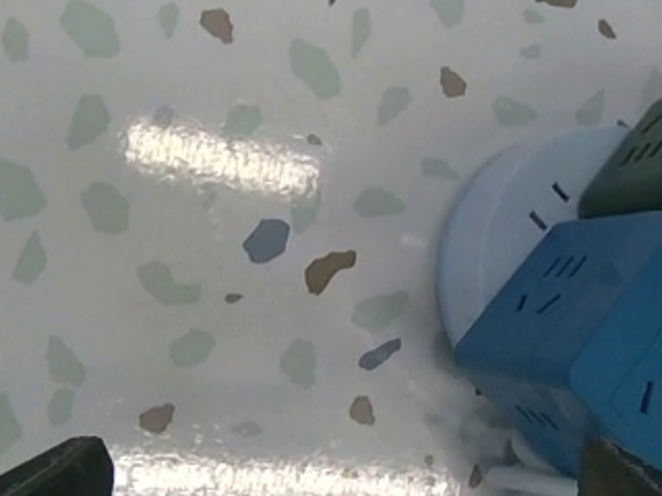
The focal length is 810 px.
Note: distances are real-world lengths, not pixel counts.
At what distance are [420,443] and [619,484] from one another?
0.160 m

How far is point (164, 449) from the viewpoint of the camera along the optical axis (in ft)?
0.811

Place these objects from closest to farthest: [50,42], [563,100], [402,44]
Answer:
[50,42]
[402,44]
[563,100]

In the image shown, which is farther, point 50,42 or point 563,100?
point 563,100

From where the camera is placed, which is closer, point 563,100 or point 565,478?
point 565,478

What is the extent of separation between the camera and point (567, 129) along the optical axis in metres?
0.286

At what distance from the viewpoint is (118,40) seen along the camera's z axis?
0.787 ft

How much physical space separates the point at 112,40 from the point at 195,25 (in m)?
0.024

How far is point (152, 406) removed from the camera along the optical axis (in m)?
0.246

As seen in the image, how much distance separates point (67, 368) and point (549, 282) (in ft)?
0.462

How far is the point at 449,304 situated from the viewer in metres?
0.266

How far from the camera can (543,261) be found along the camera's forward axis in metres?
0.234

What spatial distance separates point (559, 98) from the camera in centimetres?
28.6

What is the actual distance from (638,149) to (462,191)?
60 millimetres

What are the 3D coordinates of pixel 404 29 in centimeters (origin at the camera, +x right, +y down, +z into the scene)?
(2.4, -7.0, 26.7)

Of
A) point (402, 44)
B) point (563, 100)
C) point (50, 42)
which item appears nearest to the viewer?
point (50, 42)

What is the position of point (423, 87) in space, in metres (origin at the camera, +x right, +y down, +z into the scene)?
(0.031, -0.052, 0.269)

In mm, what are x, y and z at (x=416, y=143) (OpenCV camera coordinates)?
(29, -34, 269)

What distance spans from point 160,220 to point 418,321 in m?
0.091

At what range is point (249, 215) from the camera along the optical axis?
9.96 inches

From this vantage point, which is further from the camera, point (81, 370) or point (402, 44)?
point (402, 44)

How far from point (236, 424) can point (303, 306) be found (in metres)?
0.043

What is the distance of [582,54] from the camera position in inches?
11.33
